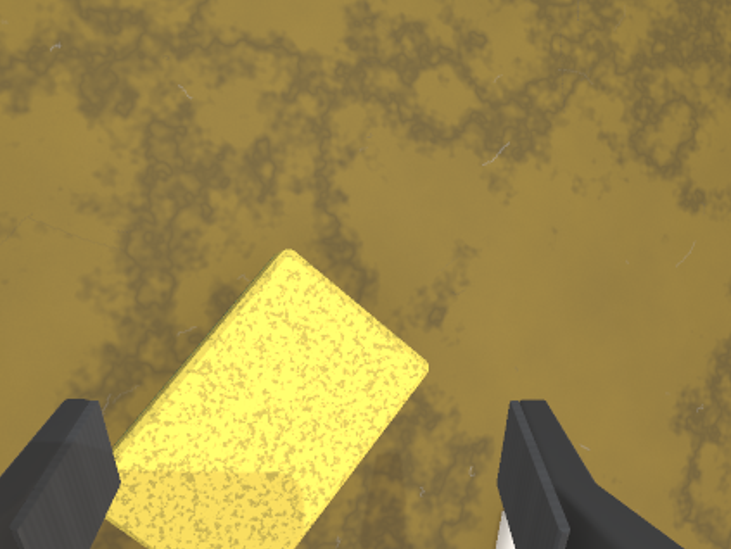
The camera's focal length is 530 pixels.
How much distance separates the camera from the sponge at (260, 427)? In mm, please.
157
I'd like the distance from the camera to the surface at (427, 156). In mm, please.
209
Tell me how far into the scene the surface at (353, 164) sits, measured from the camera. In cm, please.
20.3
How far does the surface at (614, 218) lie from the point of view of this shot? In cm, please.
22.8
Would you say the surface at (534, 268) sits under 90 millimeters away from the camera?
no
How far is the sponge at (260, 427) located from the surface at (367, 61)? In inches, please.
5.5
